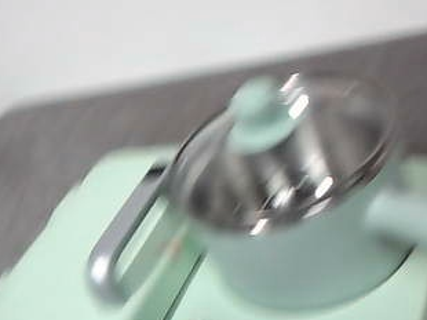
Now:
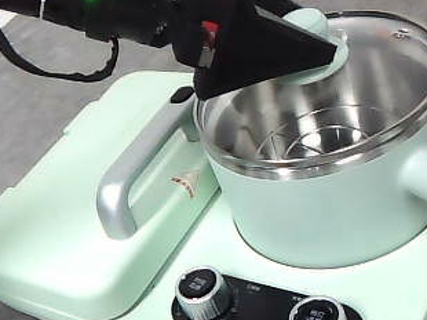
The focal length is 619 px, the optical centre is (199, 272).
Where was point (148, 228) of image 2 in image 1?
[140, 294]
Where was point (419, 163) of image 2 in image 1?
[384, 204]
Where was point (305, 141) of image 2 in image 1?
[277, 196]
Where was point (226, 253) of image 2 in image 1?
[218, 308]
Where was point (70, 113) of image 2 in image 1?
[55, 199]
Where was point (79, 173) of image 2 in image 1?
[69, 252]
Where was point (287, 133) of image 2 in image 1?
[260, 190]
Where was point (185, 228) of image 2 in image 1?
[176, 291]
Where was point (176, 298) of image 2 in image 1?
out of view
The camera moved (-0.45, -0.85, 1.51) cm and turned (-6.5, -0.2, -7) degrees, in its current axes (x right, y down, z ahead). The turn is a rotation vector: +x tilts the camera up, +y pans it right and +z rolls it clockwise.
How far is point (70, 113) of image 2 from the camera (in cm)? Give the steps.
Same point in image 1: (55, 199)
Lens distortion: small
With the camera's turn undone = (55, 199) rotated by (6.5, 0.2, 7) degrees = (69, 109)
Parallax in y = 109 - 113 = -4 px, too small to triangulate
Depth by eye ≈ 77.1 cm
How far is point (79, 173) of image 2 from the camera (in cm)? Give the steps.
Same point in image 1: (69, 252)
Lens distortion: small
With the camera's turn undone = (69, 252) rotated by (6.5, 0.2, 7) degrees = (78, 166)
Parallax in y = 166 - 173 = -7 px, too small to triangulate
Depth by eye ≈ 51.5 cm
